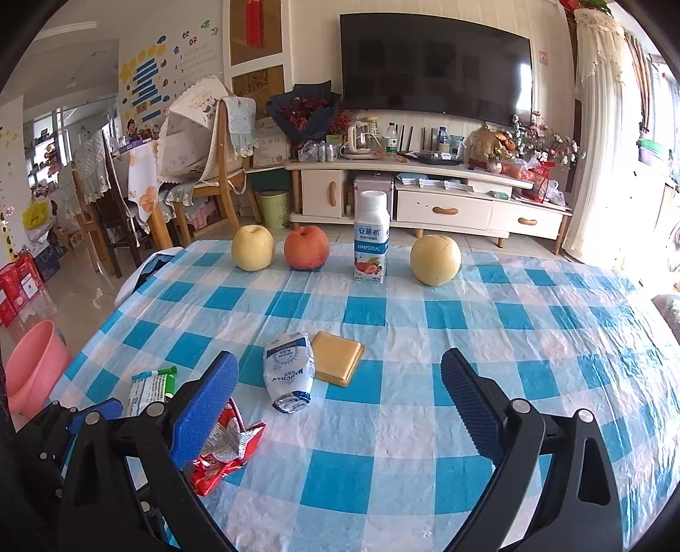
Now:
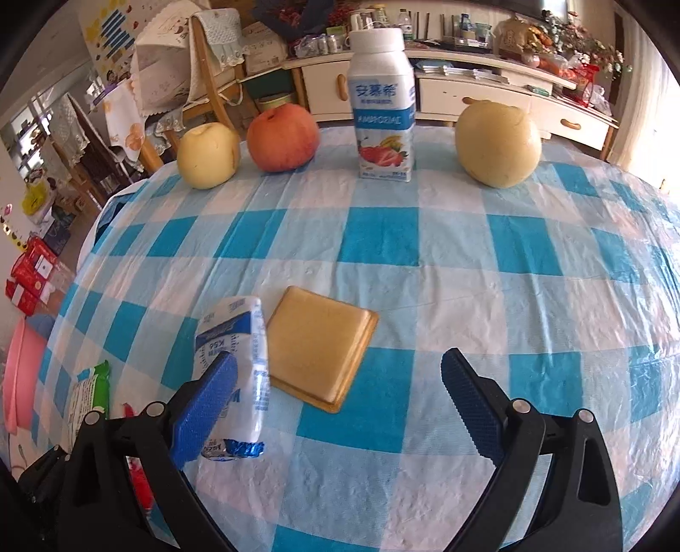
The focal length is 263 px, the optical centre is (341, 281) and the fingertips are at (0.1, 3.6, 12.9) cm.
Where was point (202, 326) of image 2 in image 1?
[271, 346]
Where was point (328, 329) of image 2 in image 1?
[340, 350]
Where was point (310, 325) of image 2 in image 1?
[332, 347]
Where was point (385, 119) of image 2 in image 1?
[372, 247]
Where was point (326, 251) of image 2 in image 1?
[336, 317]
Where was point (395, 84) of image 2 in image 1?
[379, 229]
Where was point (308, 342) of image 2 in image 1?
[331, 355]
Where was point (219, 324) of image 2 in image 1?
[284, 343]
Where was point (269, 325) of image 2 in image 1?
[312, 345]
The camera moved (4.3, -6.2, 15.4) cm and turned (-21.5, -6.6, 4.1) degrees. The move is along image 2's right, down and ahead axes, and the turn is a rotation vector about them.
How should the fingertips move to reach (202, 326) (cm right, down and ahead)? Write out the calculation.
Match in image 1: (271, 346)
Lens distortion: too large to triangulate
Estimated depth ≈ 14.7 cm
Right of the camera ≈ -8.8 cm
Down from the camera ≈ 2.9 cm
From the fingertips = (right, down, depth) - fingertips = (-8.8, 2.9, 14.7) - (0.1, 3.6, 12.9) = (-8.9, -0.7, 1.8) cm
Would the fingertips close on that exact spot? no
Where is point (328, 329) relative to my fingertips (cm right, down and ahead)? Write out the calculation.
Match in image 1: (340, 350)
Lens distortion: small
Corrected for the turn = (340, 350) rotated by (21.5, 6.6, -4.1) degrees = (372, 249)
Parallax in y = 249 - 329 = -80 px
Pixels from centre = 249 - 281 = -32 px
Depth = (focal length * move down - pixels from centre * move ahead) / parallax = (263 * (-6.2) - (-32) * 15.4) / (-80) = (-1630.6 - (-492.8)) / (-80) = -1137.8 / (-80) = 14.2 cm
Right of the camera = (x - centre x) * depth / focal length = (328 - 341) * 14.2 / 263 = -0.7 cm
Down from the camera = (y - centre y) * depth / focal length = (329 - 281) * 14.2 / 263 = 2.6 cm
From the fingertips = (right, down, depth) - fingertips = (-0.7, 2.6, 14.2) - (0.1, 3.6, 12.9) = (-0.8, -1.0, 1.3) cm
Would the fingertips close on that exact spot? maybe
